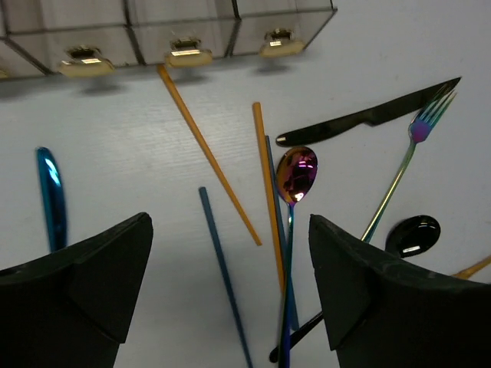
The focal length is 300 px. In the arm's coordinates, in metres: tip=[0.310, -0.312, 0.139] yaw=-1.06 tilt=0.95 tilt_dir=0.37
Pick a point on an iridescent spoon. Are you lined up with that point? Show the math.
Iridescent spoon: pixel (297, 168)
Where the gripper would land if it went straight down: (208, 212)
Offset right in the picture ~ 0.077 m
Offset up in the picture ~ 0.039 m
Picture right, in the arm's axes = (cos(yaw), sin(yaw)) = (cos(-1.06), sin(-1.06)) = (0.489, -0.872)
Picture up, in the arm's axes = (-sin(yaw), cos(yaw)) = (0.872, 0.489)
Move = offset right * picture right + offset up * picture up = 0.077 * (0.489, -0.872) + 0.039 * (0.872, 0.489) = (0.072, -0.048) m
Goal = tip + move = (0.310, -0.312) + (0.072, -0.048) = (0.382, -0.360) m
Length of the move = sqrt(0.072**2 + (-0.048)**2) = 0.087 m
Lined up (within 0.02 m)? 0.087 >= 0.02, so no
